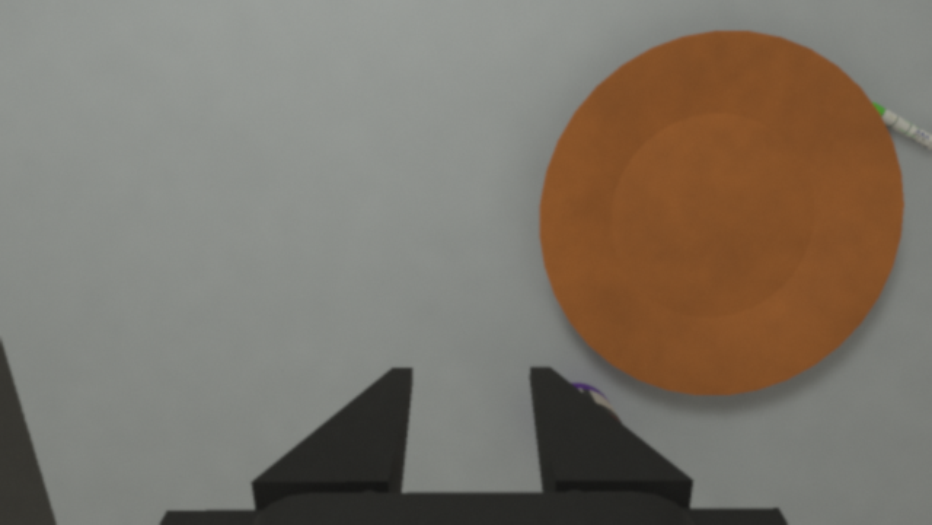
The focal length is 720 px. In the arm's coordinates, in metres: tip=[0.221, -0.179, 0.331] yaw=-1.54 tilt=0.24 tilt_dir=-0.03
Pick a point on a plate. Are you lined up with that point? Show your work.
Plate: pixel (721, 213)
Going straight down, the gripper lands at: (463, 227)
Error right in the image ≈ 0.197 m
Error up in the image ≈ 0.010 m
Image right, in the arm's axes = (cos(yaw), sin(yaw)) = (cos(-1.54), sin(-1.54)) = (0.031, -1.000)
Image up, in the arm's axes = (-sin(yaw), cos(yaw)) = (1.000, 0.031)
Move = error right · image right + error up · image up = 0.197 · (0.031, -1.000) + 0.010 · (1.000, 0.031) = (0.016, -0.197) m
New position = tip + move = (0.221, -0.179) + (0.016, -0.197) = (0.237, -0.376) m
Length of the move = √(0.016² + (-0.197)²) = 0.198 m
Lined up (within 0.02 m)? 0.198 ≥ 0.02, so no
